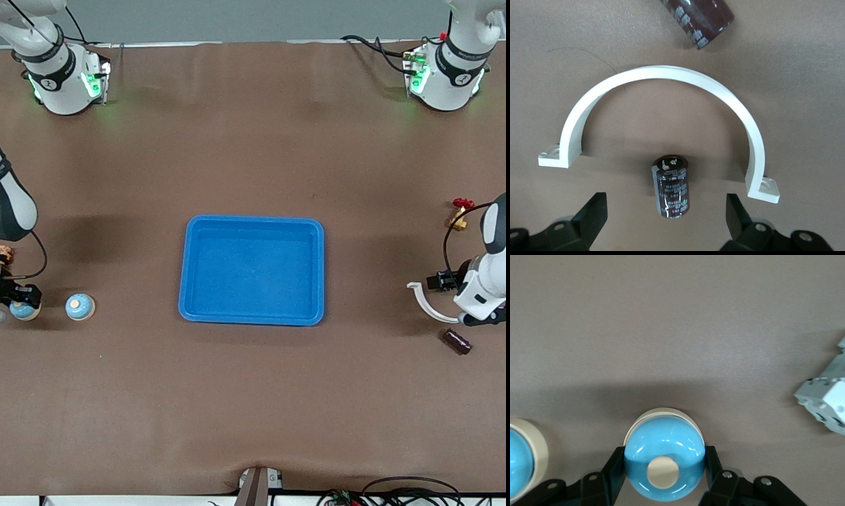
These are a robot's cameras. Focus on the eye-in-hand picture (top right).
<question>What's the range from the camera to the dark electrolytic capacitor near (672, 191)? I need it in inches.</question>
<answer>Roughly 6.4 inches from the viewpoint.</answer>
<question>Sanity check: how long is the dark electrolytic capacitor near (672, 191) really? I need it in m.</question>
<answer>0.053 metres.</answer>
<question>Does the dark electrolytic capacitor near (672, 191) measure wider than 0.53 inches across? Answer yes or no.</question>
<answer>Yes</answer>
